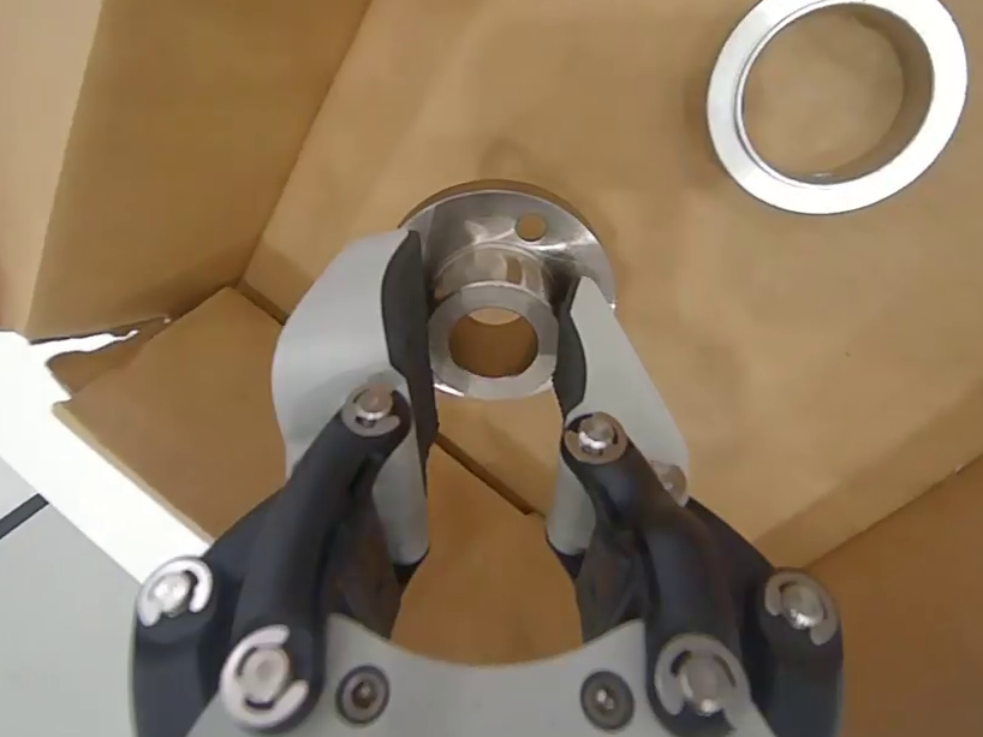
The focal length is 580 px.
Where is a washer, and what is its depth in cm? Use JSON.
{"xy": [921, 29], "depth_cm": 10.7}
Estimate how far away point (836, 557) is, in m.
0.165
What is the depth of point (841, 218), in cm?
13.4
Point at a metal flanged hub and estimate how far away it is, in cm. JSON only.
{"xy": [505, 254], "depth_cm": 12.0}
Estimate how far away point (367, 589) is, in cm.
8.0
